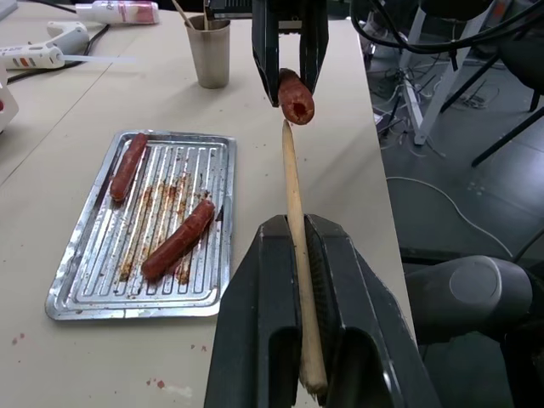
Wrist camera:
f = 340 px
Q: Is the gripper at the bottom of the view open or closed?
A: The gripper is closed around a wooden stick.
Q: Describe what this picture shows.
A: A gripper in the foreground holds a pointed wooden stick up to a sausage held by another gripper, with two more sausages on a metal tray on a beige table.
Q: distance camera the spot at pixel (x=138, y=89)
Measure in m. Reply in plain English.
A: From where the picture was taken, the spot at pixel (x=138, y=89) is about 0.486 m away.
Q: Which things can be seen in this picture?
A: Sausages, metal tray, wooden stick, cup, table, robot grippers, cables
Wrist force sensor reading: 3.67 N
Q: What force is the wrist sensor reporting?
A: 3.67 N
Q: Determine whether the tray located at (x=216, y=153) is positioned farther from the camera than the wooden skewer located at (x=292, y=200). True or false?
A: true
